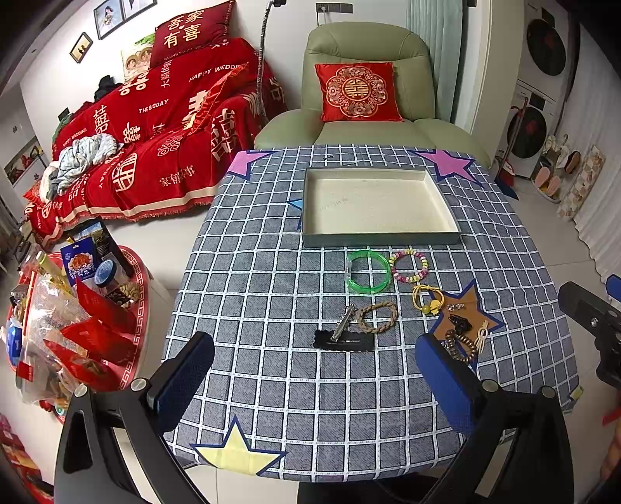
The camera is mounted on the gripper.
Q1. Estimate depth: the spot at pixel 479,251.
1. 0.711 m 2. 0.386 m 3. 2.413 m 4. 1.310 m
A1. 2. 0.386 m

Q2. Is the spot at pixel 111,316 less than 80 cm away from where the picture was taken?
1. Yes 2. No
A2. 1. Yes

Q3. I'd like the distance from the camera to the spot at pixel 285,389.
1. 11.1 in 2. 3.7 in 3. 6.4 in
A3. 1. 11.1 in

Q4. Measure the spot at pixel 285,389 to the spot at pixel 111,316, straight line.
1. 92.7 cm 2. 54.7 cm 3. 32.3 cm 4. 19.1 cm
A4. 2. 54.7 cm

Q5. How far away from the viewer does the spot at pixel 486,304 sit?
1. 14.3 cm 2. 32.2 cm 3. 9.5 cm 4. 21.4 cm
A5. 2. 32.2 cm

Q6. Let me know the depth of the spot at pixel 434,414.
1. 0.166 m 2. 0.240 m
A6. 2. 0.240 m

